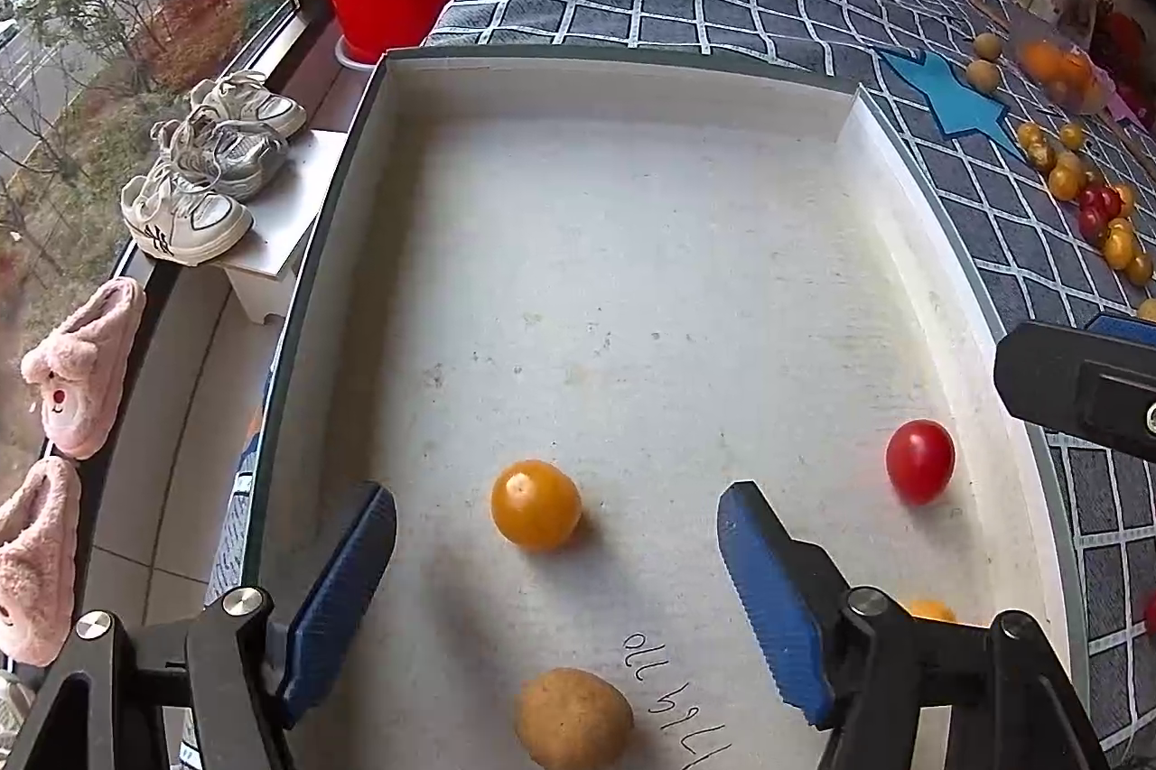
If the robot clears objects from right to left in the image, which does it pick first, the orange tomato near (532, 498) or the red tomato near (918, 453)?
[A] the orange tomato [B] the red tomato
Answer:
B
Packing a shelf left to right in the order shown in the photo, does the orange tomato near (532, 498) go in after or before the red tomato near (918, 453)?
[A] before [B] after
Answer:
A
